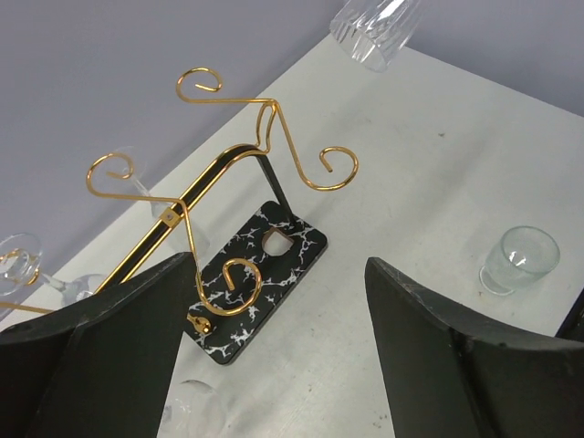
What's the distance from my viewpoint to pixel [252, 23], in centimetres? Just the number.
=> 70.4
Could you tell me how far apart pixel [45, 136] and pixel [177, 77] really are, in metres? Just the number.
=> 0.240
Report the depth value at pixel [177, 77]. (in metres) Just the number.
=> 0.643
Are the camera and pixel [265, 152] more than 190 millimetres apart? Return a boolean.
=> True
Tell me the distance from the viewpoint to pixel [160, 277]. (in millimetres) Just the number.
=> 114
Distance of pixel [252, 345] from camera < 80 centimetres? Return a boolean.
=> True
